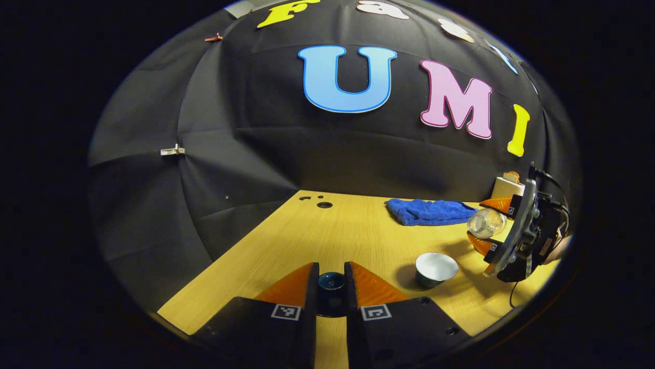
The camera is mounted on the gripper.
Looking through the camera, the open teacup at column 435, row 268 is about 0.202 m away.
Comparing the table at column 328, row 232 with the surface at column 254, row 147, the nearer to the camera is the table at column 328, row 232.
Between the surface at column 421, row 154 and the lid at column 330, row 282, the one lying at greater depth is the surface at column 421, row 154.
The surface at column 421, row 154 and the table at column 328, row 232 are 0.442 m apart.
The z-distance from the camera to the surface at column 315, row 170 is 0.625 m.
